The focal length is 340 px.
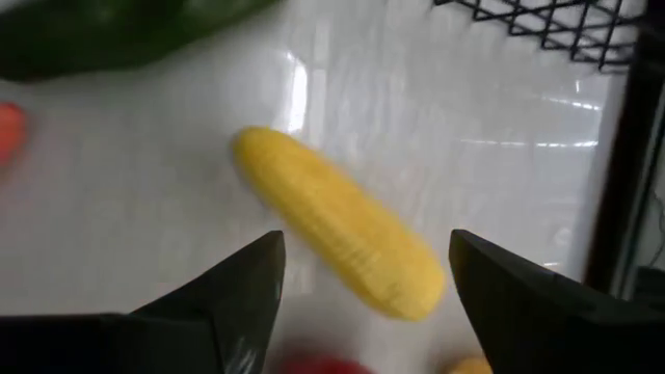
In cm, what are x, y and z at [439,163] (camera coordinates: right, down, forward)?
(6.5, -1.6, 21.0)

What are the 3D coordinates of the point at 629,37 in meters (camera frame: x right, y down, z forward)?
(0.204, -0.105, 0.231)

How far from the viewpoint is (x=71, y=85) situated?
0.478 ft

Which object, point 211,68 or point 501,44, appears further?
point 501,44

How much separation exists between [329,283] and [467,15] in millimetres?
179

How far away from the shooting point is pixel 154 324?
0.04 m

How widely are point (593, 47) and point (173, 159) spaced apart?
276 millimetres

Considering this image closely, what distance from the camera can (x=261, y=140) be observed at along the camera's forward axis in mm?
155

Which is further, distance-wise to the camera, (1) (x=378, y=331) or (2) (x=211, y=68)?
(1) (x=378, y=331)

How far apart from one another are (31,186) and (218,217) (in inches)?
3.18

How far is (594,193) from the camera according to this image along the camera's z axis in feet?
0.84

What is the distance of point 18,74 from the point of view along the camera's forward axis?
12.5cm

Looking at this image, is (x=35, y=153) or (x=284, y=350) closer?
(x=35, y=153)

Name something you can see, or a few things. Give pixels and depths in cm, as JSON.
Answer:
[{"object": "corn", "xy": [338, 238], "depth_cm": 16.2}]

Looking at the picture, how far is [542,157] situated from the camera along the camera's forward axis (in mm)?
234

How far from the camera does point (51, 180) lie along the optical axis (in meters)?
0.15

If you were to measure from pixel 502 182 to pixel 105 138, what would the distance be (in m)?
0.23

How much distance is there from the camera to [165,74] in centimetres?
15.6
